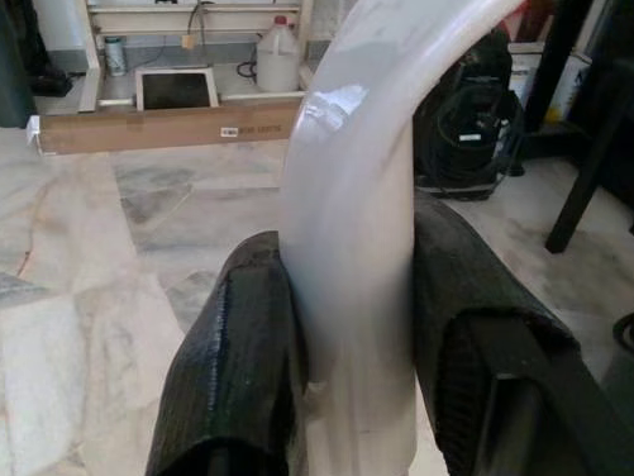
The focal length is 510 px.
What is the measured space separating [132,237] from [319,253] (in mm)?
1111

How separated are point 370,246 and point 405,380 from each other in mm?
31

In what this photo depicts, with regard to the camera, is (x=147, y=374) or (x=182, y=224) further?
(x=182, y=224)

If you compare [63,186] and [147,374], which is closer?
[147,374]

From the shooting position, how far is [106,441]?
0.761m

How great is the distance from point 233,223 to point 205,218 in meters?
0.068

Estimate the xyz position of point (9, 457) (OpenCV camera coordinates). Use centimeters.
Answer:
(-45.6, 32.6, 72.7)

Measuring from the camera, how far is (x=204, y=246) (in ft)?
3.625

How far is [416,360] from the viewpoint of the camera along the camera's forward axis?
0.080 m

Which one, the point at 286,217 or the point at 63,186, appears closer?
the point at 286,217

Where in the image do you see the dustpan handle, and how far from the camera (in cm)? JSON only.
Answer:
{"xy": [353, 263], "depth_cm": 6.8}

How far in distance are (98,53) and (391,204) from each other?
1.782 meters

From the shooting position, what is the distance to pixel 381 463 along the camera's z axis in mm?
97

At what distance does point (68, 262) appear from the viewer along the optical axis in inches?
40.29

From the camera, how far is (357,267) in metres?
0.069

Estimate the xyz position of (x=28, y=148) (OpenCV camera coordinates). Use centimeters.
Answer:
(-78.7, -24.4, 133.3)

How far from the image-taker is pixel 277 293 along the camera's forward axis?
0.231 feet

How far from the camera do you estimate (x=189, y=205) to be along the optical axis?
1208mm
